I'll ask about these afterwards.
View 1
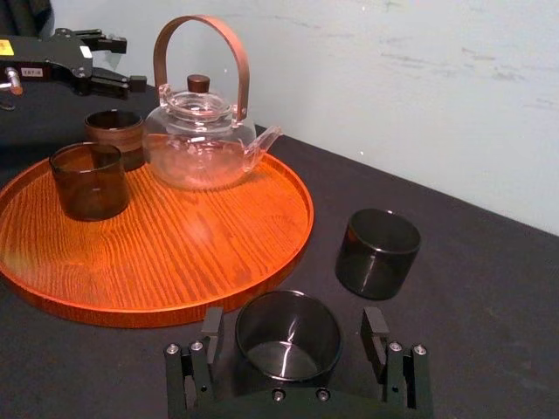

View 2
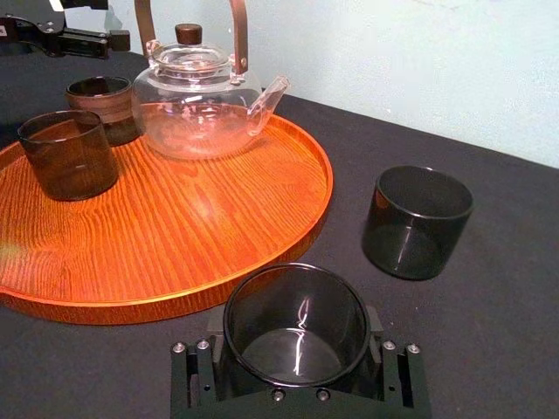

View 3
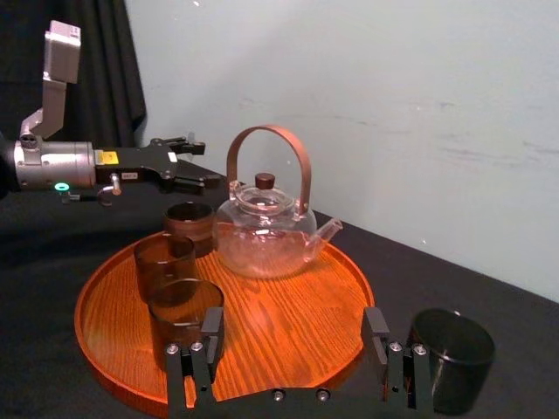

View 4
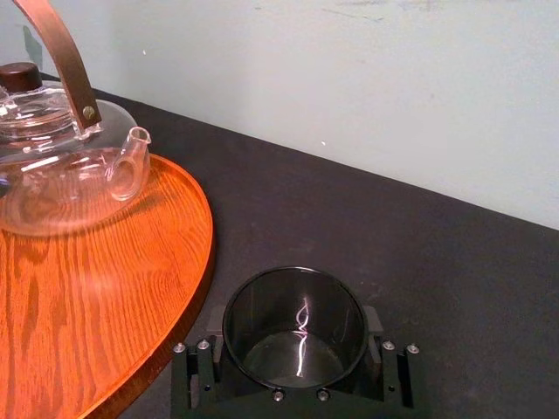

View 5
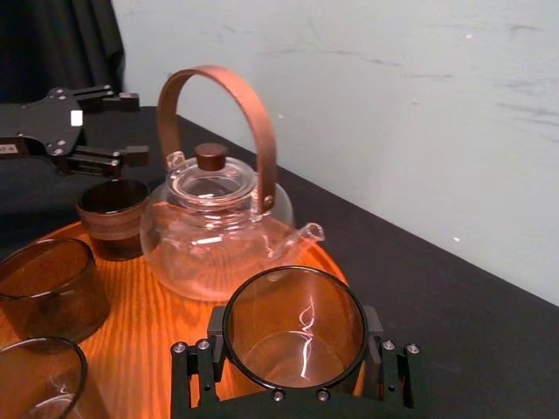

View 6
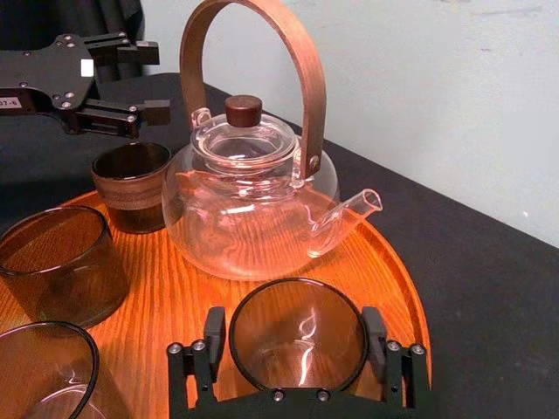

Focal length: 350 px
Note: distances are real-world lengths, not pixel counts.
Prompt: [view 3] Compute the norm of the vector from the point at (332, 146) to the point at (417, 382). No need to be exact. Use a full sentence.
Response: The estimated distance from the point at (417, 382) to the point at (332, 146) is 535 millimeters.

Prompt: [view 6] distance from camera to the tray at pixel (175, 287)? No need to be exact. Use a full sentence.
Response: From the lens, the tray at pixel (175, 287) is about 267 millimeters away.

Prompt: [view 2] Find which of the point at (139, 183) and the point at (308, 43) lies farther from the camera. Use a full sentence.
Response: When the point at (139, 183) and the point at (308, 43) are compared by camera distance, the farther is the point at (308, 43).

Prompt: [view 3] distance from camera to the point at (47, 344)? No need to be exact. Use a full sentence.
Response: Along the camera's viewing axis, the point at (47, 344) is 335 millimeters out.

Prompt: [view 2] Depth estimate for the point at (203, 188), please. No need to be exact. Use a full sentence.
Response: The distance from the camera to the point at (203, 188) is 333 millimeters.

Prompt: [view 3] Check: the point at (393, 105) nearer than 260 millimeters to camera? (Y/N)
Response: N.

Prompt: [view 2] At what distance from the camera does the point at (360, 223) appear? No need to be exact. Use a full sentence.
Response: In camera coordinates, the point at (360, 223) has a depth of 306 millimeters.

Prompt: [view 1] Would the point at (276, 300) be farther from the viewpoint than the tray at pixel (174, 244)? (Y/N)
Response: N.

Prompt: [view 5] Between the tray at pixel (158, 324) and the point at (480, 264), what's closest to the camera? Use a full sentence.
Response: In the comparison between the tray at pixel (158, 324) and the point at (480, 264), the closer to the camera is the tray at pixel (158, 324).

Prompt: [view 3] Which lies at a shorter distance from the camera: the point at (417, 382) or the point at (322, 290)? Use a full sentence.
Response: Of the point at (417, 382) and the point at (322, 290), the one in front from the camera's view is the point at (417, 382).

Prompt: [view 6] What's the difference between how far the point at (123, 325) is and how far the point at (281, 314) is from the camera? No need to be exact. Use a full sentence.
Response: Along the depth axis, the point at (123, 325) lies beyond the point at (281, 314) by 43 millimeters.

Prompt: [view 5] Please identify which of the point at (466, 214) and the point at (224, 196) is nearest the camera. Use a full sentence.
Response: Comparing the point at (466, 214) and the point at (224, 196), the smaller distance from the camera belongs to the point at (224, 196).

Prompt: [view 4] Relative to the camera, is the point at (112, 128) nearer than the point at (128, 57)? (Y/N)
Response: Y.

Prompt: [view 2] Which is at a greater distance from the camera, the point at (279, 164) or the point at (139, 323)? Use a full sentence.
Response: When the point at (279, 164) and the point at (139, 323) are compared by camera distance, the farther is the point at (279, 164).

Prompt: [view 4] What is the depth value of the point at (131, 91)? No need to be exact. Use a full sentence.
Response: The camera depth at the point at (131, 91) is 565 millimeters.

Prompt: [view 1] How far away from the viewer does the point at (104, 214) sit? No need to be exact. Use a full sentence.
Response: From the lens, the point at (104, 214) is about 358 millimeters away.

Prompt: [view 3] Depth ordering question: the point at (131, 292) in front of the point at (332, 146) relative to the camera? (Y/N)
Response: Y.

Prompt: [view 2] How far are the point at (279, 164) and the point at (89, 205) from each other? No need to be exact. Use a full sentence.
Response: The vector from the point at (279, 164) to the point at (89, 205) has a length of 188 millimeters.

